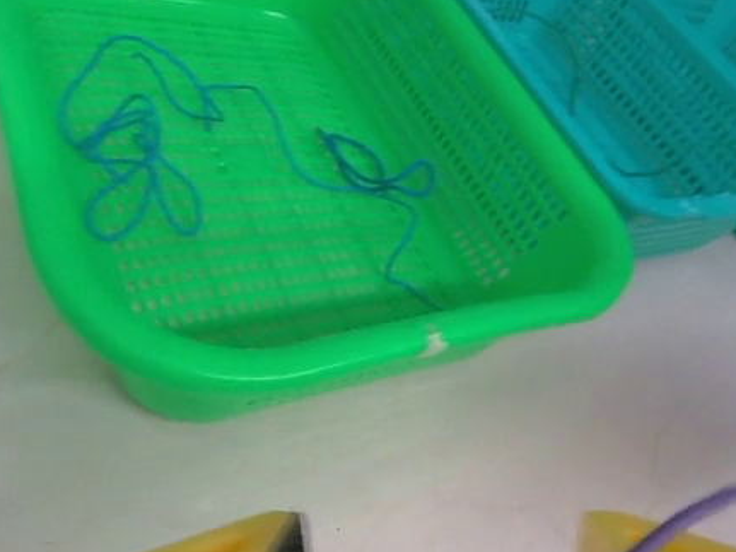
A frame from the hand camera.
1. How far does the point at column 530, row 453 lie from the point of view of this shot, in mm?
344
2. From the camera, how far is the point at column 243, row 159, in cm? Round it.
40
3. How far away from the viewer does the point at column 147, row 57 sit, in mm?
423
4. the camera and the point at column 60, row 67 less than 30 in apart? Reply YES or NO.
YES
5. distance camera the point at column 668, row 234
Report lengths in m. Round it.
0.43
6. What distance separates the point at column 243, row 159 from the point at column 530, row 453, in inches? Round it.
9
